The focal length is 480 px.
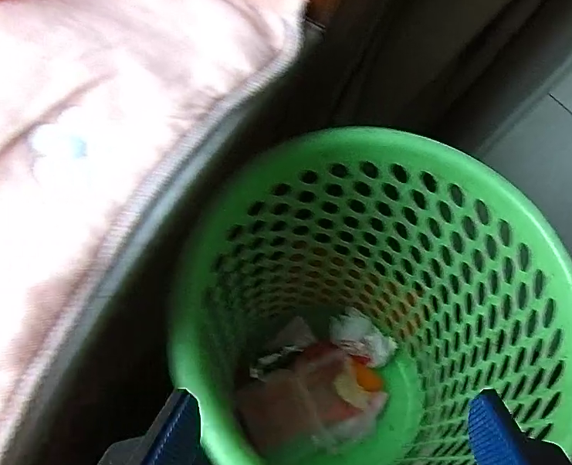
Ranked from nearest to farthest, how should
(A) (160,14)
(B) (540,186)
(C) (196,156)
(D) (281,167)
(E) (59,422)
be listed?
(E) (59,422), (C) (196,156), (A) (160,14), (D) (281,167), (B) (540,186)

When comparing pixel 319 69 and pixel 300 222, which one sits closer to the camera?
pixel 319 69

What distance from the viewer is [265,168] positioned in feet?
0.961

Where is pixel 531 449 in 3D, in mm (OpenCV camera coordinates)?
(49, 44, 80)

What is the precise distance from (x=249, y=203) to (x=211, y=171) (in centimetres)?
6.8

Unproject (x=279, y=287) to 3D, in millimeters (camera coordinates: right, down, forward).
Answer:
(-6, 50, 426)

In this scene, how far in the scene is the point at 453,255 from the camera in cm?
37.4

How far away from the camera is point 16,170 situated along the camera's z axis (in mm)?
188

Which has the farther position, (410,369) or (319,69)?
(410,369)

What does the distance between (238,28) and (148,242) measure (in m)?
0.130

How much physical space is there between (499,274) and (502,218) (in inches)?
1.86

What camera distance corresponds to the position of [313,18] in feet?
0.913

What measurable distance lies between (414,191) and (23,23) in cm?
29.6

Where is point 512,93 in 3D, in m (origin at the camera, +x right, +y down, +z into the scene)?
(0.274, -0.177, 0.522)

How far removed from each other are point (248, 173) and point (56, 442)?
0.184 m

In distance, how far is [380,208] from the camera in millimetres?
373

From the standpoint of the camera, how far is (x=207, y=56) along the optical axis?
0.237 m

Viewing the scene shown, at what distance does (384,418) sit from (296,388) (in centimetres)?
9.9

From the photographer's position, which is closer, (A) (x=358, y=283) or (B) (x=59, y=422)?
(B) (x=59, y=422)

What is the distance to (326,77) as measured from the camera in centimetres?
33.9

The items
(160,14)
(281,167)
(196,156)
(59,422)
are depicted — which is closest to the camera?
(59,422)

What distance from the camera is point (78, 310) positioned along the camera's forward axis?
0.171 metres

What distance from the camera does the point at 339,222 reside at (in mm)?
381
